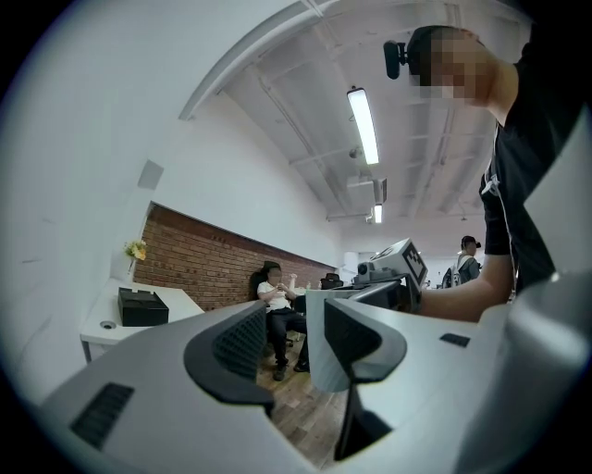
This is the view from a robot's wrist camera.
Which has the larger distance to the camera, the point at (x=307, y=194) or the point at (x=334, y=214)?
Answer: point at (x=334, y=214)
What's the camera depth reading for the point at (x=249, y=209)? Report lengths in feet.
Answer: 5.5
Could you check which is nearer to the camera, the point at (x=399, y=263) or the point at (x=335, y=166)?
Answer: point at (x=399, y=263)
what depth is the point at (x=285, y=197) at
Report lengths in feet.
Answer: 7.5
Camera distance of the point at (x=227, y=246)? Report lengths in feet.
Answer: 5.1
